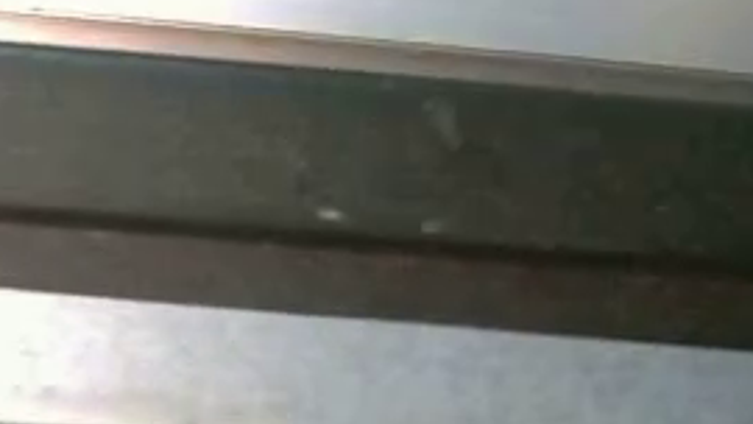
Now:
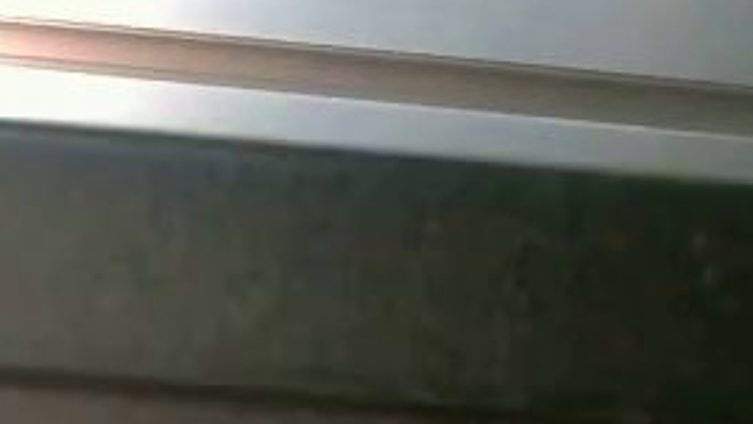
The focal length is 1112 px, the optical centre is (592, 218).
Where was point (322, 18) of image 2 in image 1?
[426, 20]
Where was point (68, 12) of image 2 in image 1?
[191, 15]
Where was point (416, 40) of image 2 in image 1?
[514, 41]
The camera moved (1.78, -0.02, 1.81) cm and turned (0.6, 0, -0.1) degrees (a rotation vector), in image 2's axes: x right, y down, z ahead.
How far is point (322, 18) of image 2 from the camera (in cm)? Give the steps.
In image 1: (426, 20)
Lens distortion: small
With the camera's turn undone = (426, 20) rotated by (-0.6, 0, 0.1) degrees = (427, 32)
Disparity in x = 427 - 322 = 105 px
Pixels from centre = 427 - 592 = -165 px
Depth = (focal length * move right - pixels from centre * move ahead) / disparity = (1112 * 1.78 - (-165) * 1.81) / 105 = (1979.36 - (-298.65)) / 105 = 2278.01 / 105 = 21.7 cm
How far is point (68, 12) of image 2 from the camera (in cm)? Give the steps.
In image 1: (191, 15)
Lens distortion: small
With the camera's turn undone = (191, 15) rotated by (-0.6, 0, 0.1) degrees = (192, 26)
Disparity in x = 192 - 68 = 124 px
Pixels from centre = 192 - 592 = -400 px
Depth = (focal length * move right - pixels from centre * move ahead) / disparity = (1112 * 1.78 - (-400) * 1.81) / 124 = (1979.36 - (-724)) / 124 = 2703.36 / 124 = 21.8 cm
